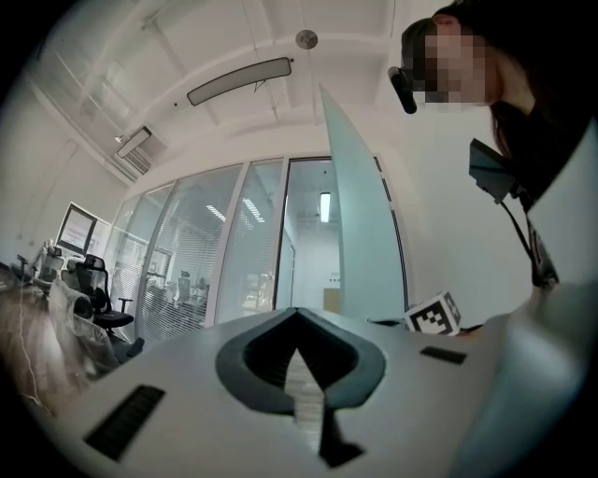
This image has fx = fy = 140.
> Give the depth of point [293, 116] relative to the camera. Report lengths in feet. Reply in plain English.
It's roughly 5.6 feet from the lens.
> how much behind point [273, 242] is point [384, 147]
Report lengths in feet. Reply in plain English.
Approximately 0.6 feet.
> Compared with point [298, 148], is point [170, 288] farther from the camera? (Y/N)
N.
> what is distance of point [385, 131] to the camera
Report lengths in feet. Reply in plain English.
That's 4.4 feet.
> So how far is point [293, 116] from point [384, 147]? Report lengths in feet. Reply in plain English.
Close to 4.6 feet.
